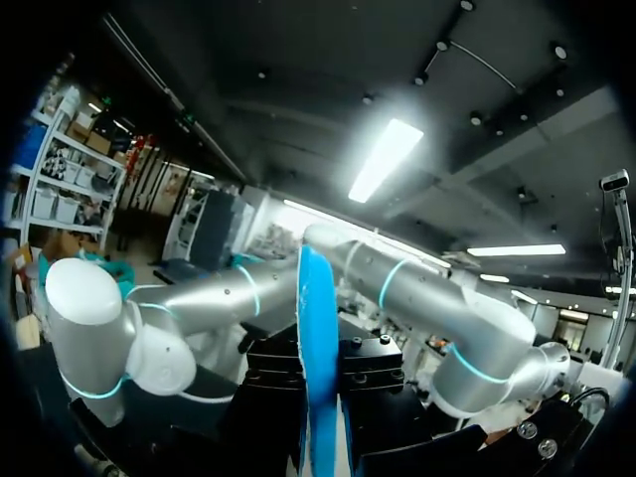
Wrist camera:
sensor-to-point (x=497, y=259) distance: 4.46 metres
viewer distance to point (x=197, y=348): 1.40 metres
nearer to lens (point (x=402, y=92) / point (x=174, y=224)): point (x=402, y=92)
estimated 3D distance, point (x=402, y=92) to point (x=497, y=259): 5.16 metres
